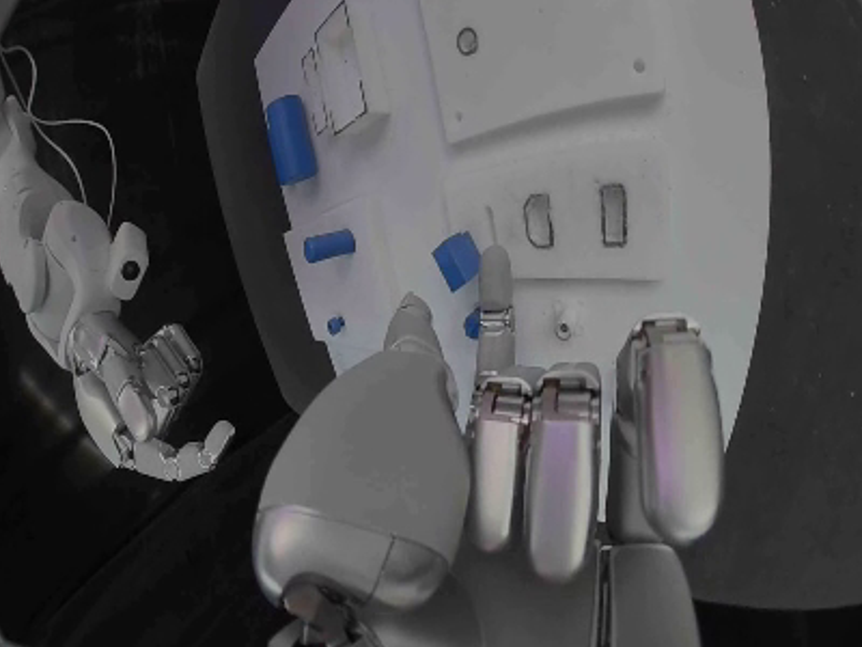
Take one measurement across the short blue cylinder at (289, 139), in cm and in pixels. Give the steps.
Actual size ~ 6.0 cm
Opposite edges: (280, 97), (299, 179)
Apparent size = sqrt((299 - 280)**2 + (179 - 97)**2) = 84 px
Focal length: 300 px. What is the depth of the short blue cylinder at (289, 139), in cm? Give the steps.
Distance from the camera = focal length * actual size / apparent size = 300 * 6.0 / 84 = 21.4 cm
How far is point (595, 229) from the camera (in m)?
0.125
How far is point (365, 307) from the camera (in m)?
0.246
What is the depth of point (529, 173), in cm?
13.4
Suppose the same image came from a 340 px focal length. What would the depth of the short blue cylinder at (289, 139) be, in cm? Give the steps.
Distance from the camera = focal length * actual size / apparent size = 340 * 6.0 / 84 = 24.3 cm
